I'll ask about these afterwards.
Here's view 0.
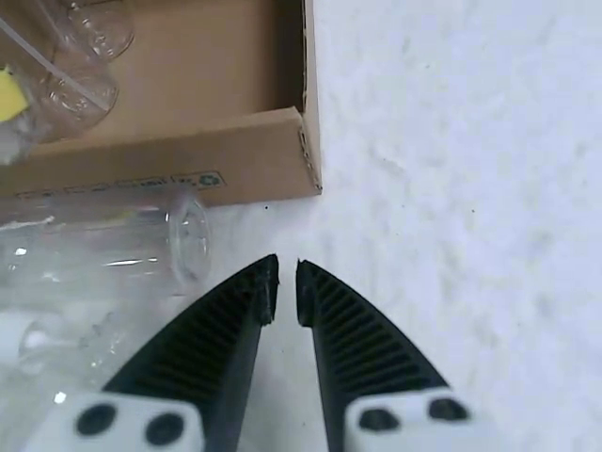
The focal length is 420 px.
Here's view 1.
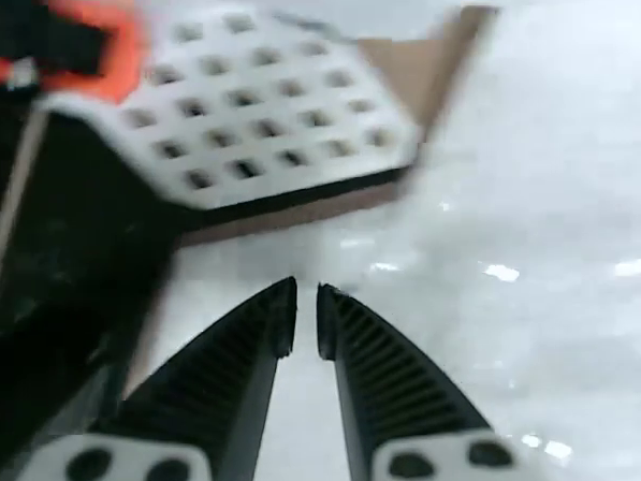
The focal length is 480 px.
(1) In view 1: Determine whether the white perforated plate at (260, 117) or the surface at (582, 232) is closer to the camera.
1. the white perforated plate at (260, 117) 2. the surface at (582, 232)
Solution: 1
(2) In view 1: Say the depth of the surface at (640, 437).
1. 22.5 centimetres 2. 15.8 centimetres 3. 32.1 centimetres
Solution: 2
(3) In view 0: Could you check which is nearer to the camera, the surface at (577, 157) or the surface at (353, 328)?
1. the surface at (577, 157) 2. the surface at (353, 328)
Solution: 2
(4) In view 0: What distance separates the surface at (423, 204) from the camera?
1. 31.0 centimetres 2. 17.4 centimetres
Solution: 2
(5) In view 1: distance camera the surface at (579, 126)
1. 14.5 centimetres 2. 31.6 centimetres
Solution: 1
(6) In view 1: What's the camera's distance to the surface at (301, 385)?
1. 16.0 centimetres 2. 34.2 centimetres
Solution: 1
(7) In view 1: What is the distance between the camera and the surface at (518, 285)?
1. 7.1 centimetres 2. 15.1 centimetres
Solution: 2
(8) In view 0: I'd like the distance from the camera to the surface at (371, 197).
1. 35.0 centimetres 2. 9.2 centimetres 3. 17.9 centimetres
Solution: 3
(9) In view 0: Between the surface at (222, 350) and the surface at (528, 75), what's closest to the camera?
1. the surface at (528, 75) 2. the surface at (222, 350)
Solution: 2
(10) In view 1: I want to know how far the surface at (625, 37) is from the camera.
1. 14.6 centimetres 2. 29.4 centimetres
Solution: 1
